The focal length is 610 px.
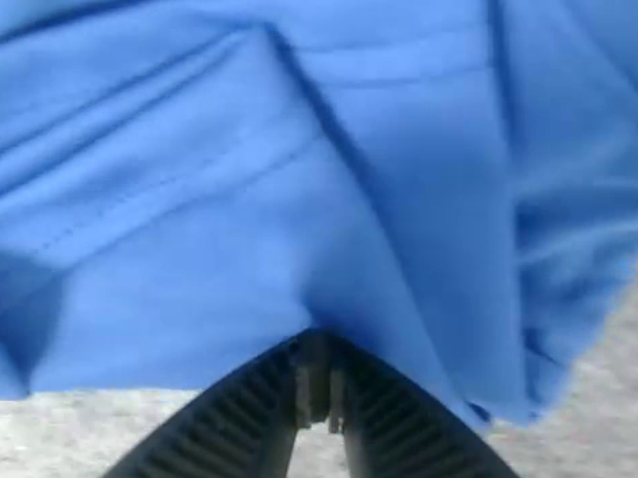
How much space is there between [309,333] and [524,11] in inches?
2.91

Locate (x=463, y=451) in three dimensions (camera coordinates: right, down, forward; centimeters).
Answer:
(2.2, 3.3, 9.3)

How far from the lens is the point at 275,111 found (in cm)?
10.9

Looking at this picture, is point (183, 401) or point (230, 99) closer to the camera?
point (230, 99)

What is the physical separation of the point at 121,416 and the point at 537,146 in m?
0.121

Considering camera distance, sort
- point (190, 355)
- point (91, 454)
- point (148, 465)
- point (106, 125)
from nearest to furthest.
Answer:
point (148, 465) < point (106, 125) < point (190, 355) < point (91, 454)

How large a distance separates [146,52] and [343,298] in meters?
0.059

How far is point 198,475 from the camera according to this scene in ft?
0.297

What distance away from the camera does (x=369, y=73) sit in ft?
0.342

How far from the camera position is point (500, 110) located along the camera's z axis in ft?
0.332

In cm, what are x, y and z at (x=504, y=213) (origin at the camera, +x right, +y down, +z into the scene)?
(3.4, -0.5, 10.9)

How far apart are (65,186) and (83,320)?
0.107 feet

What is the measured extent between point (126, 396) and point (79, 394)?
0.013 meters

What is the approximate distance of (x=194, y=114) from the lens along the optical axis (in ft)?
0.367

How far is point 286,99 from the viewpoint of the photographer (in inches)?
4.25

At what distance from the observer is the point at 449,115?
0.340ft

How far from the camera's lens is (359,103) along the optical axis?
0.107m

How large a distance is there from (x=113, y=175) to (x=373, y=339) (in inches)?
2.42

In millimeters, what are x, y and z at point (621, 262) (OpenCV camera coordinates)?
(57, 4, 111)

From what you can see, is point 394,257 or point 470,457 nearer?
point 470,457

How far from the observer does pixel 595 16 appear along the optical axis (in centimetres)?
9.5

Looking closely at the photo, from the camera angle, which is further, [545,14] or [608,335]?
[608,335]

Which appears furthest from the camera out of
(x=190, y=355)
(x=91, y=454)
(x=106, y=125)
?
(x=91, y=454)
